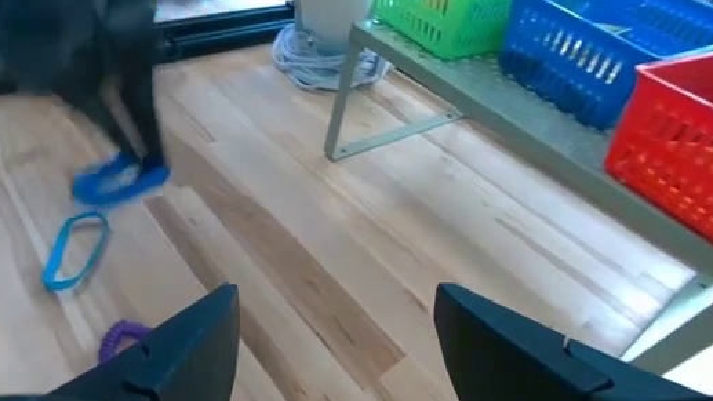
move needed by the fingertips to reach the red basket @ (670, 160), gripper frame
1) left 173 mm, then up 7 mm, then forward 123 mm
2) right 173 mm, then up 7 mm, then forward 123 mm
2
How far does the blue basket @ (581, 51) sit from the gripper fingertips?
1) 413 mm
2) 264 mm
3) 646 mm
2
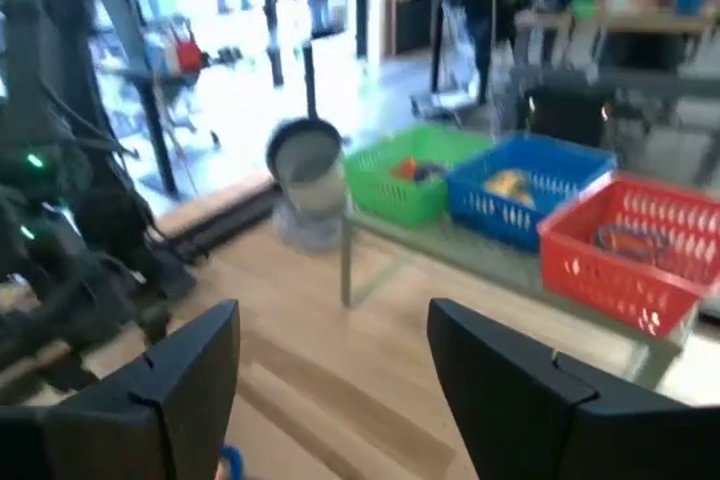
How far does the red basket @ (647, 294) sit from the gripper fingertips?
1) 146 mm
2) 297 mm
2
